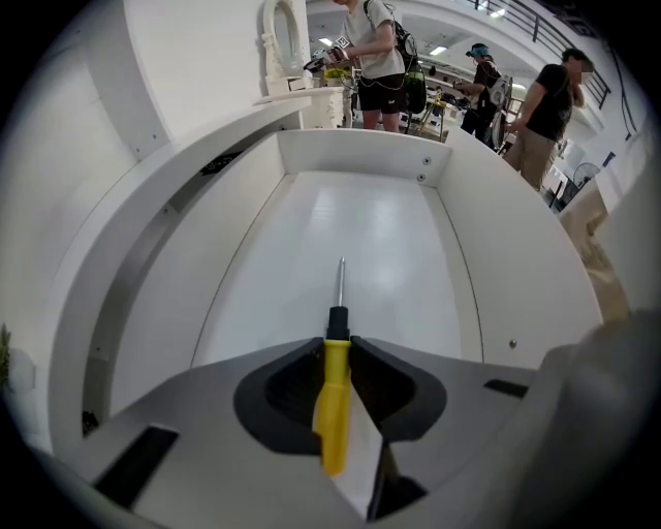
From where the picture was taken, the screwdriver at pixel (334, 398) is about 3.4in away.
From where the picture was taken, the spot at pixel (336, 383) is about 3.6in away.
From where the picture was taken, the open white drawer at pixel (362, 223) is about 7.0in away.
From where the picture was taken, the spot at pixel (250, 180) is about 6.8in away.
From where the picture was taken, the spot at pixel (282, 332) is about 4.7in away.
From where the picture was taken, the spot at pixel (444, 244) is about 6.5in away.
